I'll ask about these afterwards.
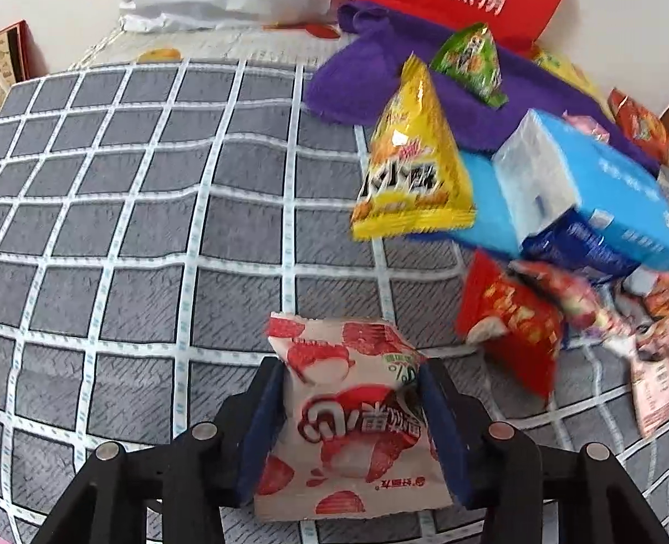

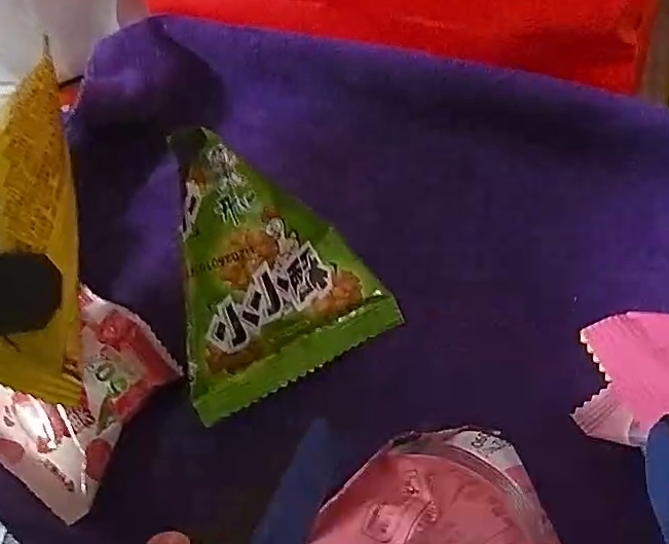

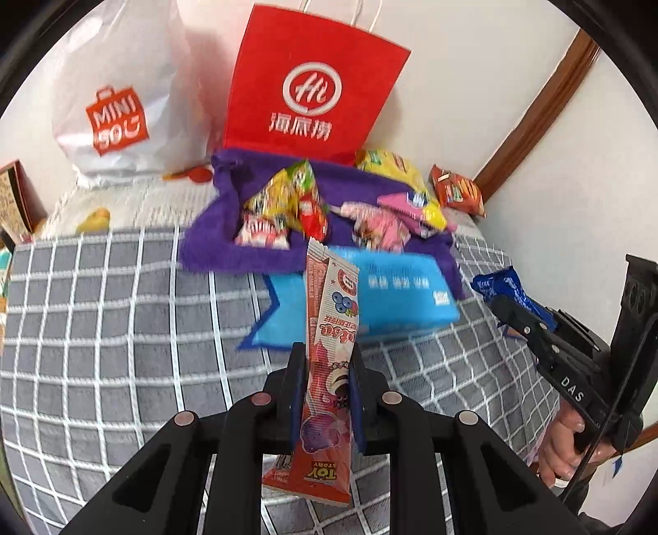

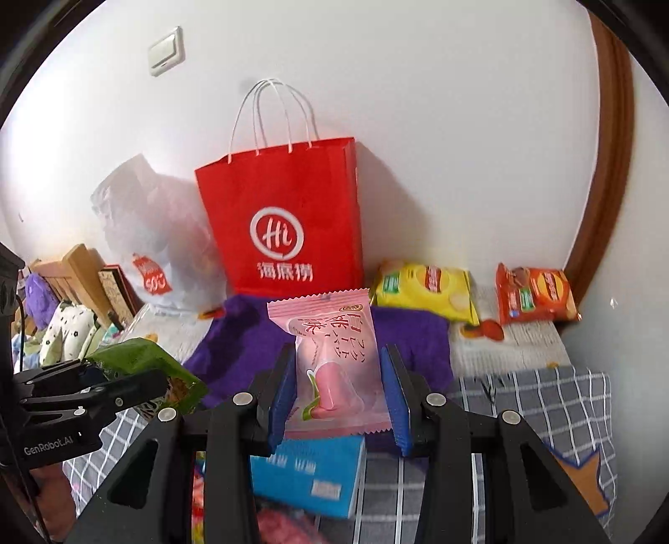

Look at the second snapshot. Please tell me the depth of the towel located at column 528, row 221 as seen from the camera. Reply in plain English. The depth is 8.6 in.
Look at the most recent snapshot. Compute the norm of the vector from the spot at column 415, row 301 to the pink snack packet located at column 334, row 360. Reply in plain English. Straight line: 12.8 in.
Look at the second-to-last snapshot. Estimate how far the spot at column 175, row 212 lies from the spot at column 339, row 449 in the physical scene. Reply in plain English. Around 12.4 in.
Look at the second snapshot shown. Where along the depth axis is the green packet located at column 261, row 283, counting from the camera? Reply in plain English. It's about 7.5 in away.
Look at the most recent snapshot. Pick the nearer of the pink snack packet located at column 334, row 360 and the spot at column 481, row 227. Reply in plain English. The nearer one is the pink snack packet located at column 334, row 360.
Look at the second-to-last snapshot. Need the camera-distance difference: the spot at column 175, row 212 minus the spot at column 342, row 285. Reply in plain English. Depth difference is 6.1 in.
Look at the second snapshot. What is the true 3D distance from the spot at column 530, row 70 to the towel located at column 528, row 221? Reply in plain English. Estimated: 2.2 in.
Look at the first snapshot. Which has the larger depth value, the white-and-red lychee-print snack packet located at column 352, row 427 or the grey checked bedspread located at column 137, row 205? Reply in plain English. The grey checked bedspread is the more distant one.
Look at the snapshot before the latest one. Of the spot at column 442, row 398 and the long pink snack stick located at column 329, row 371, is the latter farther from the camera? no
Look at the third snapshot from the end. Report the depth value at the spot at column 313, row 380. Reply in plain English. Looks like 8.1 in.
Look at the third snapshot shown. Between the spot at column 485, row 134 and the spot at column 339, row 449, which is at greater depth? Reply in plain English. I think the spot at column 485, row 134.
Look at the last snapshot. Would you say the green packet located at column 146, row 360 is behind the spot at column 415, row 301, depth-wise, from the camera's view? no
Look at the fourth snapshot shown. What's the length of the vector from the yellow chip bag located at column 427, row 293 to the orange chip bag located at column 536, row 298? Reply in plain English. About 8.5 in.
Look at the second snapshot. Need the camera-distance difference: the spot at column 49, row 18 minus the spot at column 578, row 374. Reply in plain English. It's 3.9 in deeper.
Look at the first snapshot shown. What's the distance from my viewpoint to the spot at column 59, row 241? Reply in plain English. Looks like 5.1 in.
